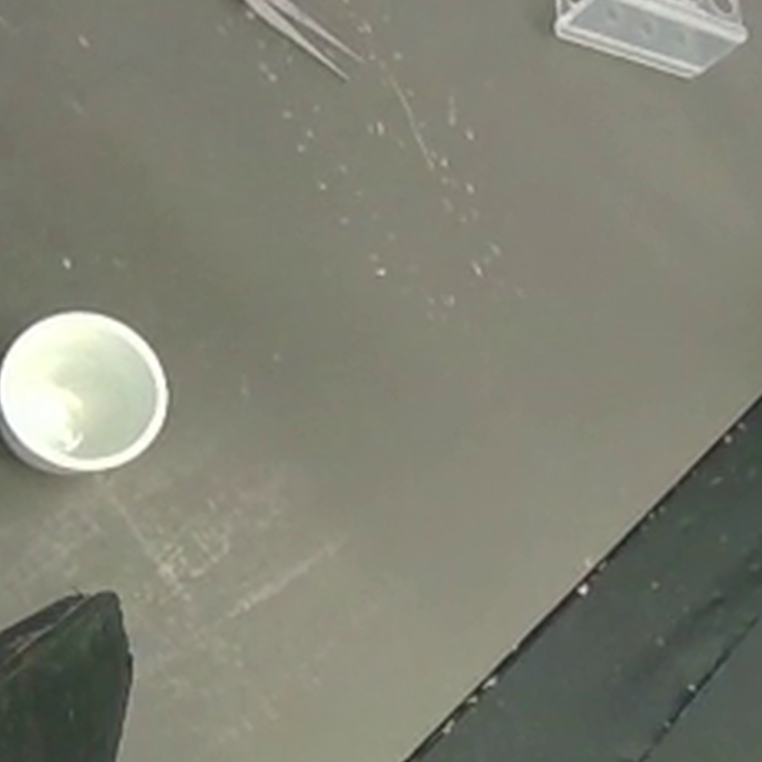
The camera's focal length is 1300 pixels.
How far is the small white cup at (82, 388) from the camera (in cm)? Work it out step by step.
Actual span ≈ 4.8 cm
Endpoints: (82, 313), (82, 472)
Span in pixels = 472 - 313 = 159 px
Depth = focal length × actual span / span in pixels = 1300 × 4.8 / 159 = 39.2 cm
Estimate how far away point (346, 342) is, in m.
0.45
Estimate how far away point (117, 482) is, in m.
0.40
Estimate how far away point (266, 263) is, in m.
0.44
